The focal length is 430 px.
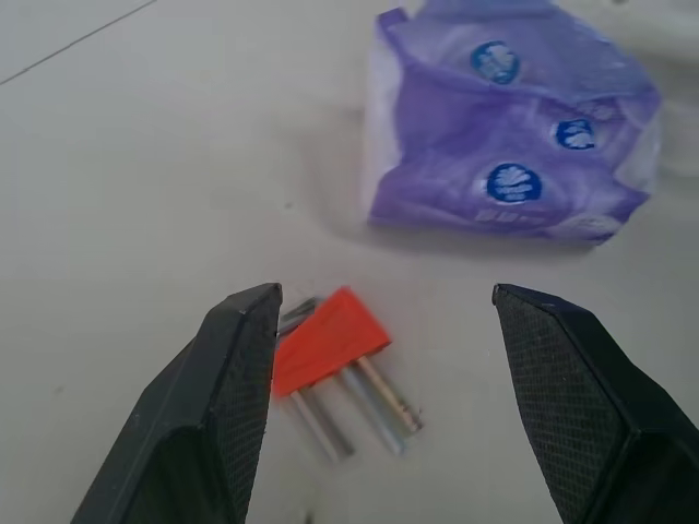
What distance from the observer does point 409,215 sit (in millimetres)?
193

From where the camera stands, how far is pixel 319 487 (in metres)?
0.143

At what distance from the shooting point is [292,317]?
0.562 ft

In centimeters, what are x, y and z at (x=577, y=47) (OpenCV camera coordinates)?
(11.0, -10.7, 20.8)

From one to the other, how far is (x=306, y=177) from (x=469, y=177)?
0.080 meters

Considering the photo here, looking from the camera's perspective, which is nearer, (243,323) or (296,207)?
(243,323)

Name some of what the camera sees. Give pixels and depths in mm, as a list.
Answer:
- holder [327,340]: 163 mm

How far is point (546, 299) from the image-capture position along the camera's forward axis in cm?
8.7

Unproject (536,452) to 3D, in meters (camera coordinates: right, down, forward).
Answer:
(0.036, 0.037, 0.083)

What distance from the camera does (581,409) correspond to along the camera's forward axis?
0.224ft

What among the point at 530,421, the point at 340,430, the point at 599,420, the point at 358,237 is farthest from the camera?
the point at 358,237

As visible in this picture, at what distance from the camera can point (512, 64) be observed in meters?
0.197

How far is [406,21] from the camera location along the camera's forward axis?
0.202 m

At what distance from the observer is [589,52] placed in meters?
0.208

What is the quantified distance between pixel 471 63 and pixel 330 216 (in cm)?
9.4

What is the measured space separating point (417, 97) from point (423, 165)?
32 mm

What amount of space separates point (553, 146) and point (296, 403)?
15.7 cm

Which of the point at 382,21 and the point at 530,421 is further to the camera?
the point at 382,21
